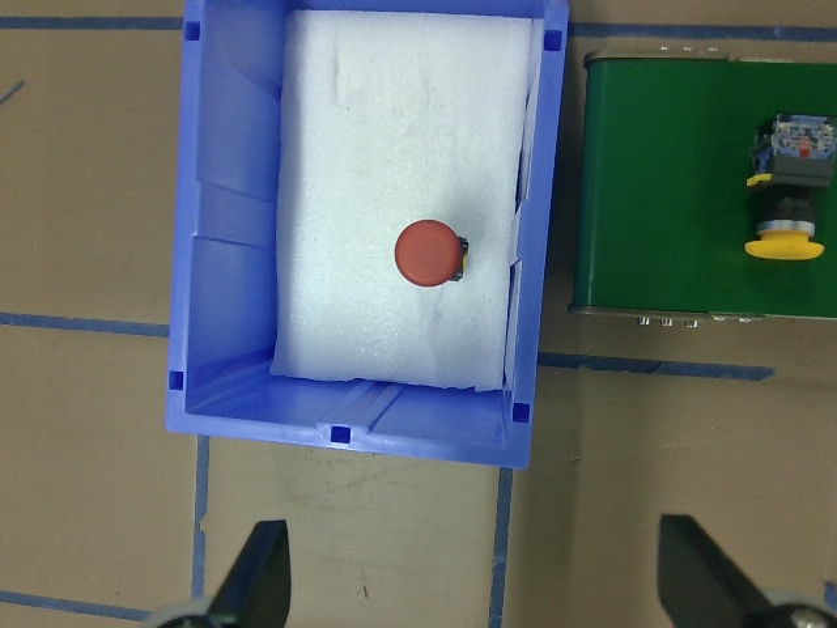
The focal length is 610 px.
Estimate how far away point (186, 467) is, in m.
0.48
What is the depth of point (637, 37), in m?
0.43
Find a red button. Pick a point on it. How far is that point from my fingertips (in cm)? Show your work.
Where the fingertips would meet: at (469, 533), depth: about 16.0 cm
Red button: at (428, 247), depth: about 34.3 cm
Forward = object depth - fingertip depth = 34.3 - 16.0 = 18.3 cm
Right of the fingertips: about -0.9 cm
Down from the fingertips: about -9.6 cm
Straight-line distance = sqrt(forward^2 + right^2 + down^2) = sqrt(18.3^2 + (-0.9)^2 + (-9.6)^2) = 20.7 cm
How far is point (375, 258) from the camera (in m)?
0.43
